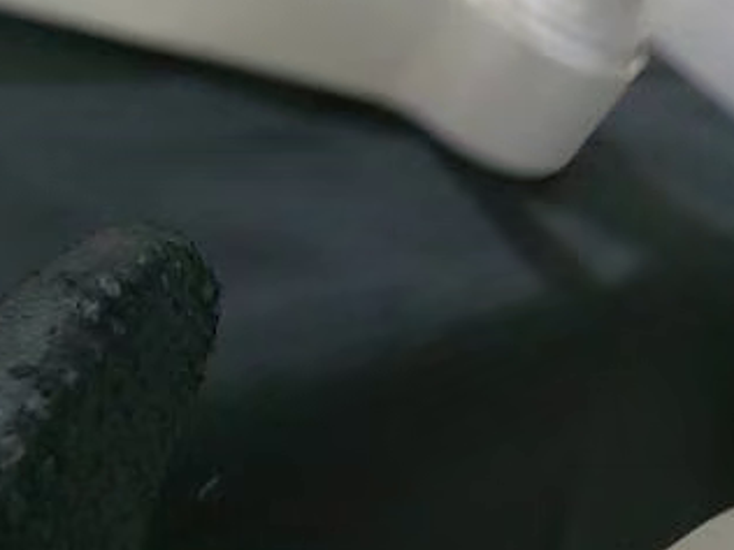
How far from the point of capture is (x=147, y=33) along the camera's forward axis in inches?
8.72

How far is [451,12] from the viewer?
0.780 feet

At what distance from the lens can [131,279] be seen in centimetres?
8.5

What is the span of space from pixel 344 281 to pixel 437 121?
0.065 metres

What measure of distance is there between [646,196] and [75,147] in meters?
0.177

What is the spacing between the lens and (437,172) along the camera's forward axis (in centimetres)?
25.8

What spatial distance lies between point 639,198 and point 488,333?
0.094 metres

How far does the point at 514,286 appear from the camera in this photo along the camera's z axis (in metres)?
0.237

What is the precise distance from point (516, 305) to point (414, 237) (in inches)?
1.18

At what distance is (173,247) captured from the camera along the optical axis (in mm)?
96

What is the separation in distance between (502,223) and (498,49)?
4.8cm

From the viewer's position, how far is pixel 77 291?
0.080 m

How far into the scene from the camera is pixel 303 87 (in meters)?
0.256

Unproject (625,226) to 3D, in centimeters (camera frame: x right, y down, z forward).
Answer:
(7.7, -1.4, 27.4)

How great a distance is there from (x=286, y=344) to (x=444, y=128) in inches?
3.51

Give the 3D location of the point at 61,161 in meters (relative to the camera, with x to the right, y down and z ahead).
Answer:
(-0.061, -0.023, 0.194)

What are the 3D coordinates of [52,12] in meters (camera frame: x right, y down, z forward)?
(-0.070, -0.059, 0.211)

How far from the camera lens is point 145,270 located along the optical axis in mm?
88
